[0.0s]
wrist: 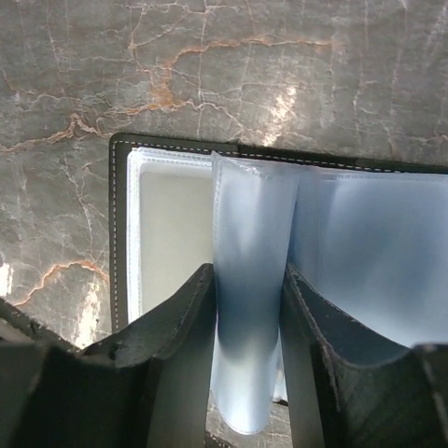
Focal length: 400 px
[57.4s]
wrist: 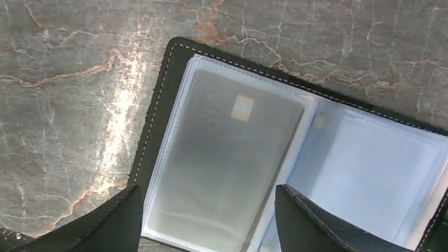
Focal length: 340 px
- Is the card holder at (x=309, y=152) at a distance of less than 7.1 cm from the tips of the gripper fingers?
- Yes.
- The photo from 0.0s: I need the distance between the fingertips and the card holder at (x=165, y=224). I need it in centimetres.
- Looks like 4.5 cm.
